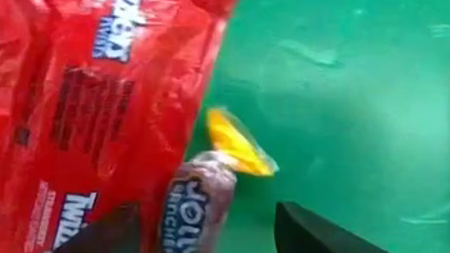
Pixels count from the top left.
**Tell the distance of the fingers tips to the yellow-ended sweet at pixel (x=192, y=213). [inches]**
0.5 in.

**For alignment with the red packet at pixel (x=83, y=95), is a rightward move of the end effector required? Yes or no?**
No.

